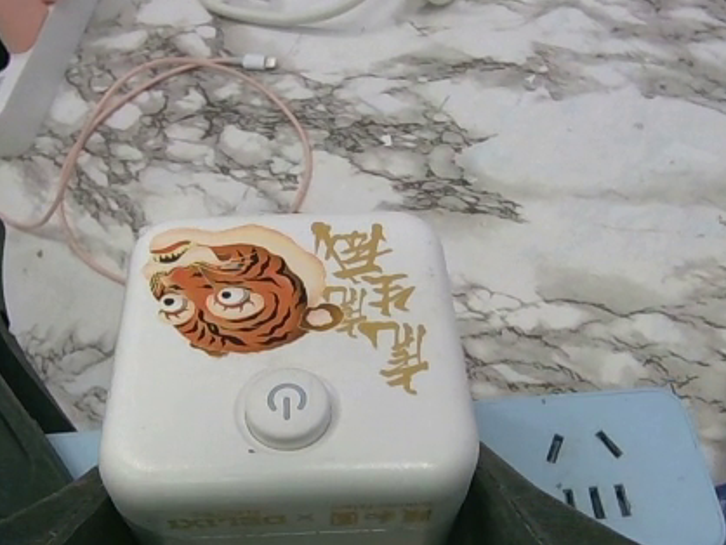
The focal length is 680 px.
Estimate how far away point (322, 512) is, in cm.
10.0
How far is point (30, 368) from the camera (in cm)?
20.7
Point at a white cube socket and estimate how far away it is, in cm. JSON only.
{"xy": [289, 431], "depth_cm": 9.6}
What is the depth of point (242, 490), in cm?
9.5
